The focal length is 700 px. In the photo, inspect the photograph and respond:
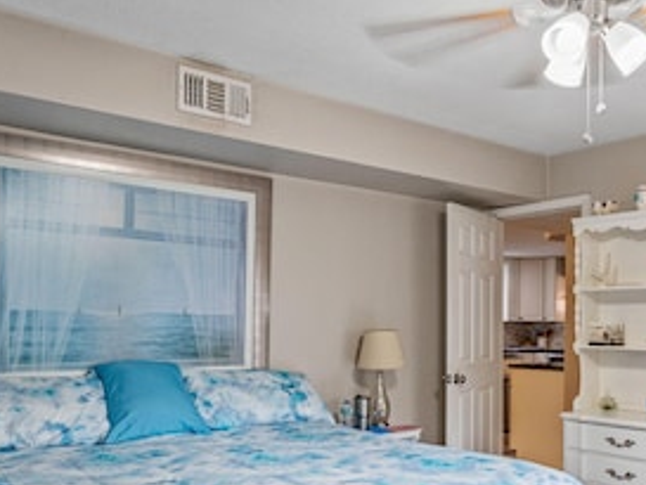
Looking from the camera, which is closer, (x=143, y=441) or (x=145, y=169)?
(x=143, y=441)

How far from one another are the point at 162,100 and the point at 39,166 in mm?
684

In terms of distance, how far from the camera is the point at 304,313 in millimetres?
4221

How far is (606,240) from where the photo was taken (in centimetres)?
425

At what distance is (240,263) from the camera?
398cm

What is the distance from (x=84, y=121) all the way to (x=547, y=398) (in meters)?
4.38

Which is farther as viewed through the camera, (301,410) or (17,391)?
(301,410)

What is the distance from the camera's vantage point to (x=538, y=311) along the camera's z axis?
8.58 m

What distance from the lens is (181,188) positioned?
3.84m

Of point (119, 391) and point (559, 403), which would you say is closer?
point (119, 391)

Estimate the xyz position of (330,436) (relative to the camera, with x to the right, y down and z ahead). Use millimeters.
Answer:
(40, 901, 3156)

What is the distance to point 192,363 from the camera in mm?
3760

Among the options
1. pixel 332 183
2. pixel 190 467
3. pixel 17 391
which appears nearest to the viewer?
pixel 190 467

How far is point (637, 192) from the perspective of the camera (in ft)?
13.2

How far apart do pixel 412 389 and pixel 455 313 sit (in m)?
0.61

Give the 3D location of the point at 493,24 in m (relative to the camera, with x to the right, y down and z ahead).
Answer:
(0.68, -0.83, 2.79)

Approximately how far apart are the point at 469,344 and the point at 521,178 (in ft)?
3.86

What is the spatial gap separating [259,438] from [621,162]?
2.87 metres

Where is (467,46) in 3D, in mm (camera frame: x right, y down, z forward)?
(619, -807, 3004)

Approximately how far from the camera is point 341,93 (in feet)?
12.2

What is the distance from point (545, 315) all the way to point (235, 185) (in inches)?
225

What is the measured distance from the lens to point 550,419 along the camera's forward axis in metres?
5.81

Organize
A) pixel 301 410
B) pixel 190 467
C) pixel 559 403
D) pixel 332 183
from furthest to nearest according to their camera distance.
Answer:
pixel 559 403 → pixel 332 183 → pixel 301 410 → pixel 190 467
